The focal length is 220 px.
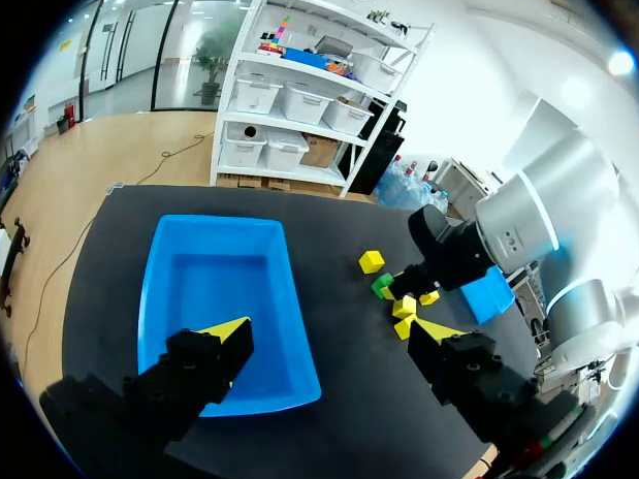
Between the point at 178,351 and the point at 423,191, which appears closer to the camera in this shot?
the point at 178,351

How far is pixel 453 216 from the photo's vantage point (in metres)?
2.567

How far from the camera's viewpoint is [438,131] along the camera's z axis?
196.0 centimetres

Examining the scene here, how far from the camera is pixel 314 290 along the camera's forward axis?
1.079 feet

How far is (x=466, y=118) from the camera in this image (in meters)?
1.847

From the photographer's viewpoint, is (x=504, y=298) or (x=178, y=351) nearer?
(x=178, y=351)

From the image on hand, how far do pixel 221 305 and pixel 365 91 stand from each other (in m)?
1.544

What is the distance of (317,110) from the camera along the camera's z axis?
129.6 cm

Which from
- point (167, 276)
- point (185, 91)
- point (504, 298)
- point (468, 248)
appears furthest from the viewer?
point (185, 91)

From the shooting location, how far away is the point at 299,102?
3.996 feet

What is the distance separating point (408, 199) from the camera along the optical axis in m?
1.811

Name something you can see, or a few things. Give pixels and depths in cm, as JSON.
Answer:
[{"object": "green cube", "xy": [382, 285], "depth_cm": 35.8}]

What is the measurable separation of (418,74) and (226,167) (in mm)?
1930

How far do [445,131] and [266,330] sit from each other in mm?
2656

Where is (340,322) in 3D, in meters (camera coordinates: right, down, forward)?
(0.030, 0.123, 0.306)

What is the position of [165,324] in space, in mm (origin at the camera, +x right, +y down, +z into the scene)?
(-190, 103, 202)

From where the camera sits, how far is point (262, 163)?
1549mm

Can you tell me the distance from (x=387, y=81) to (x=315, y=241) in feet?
4.755
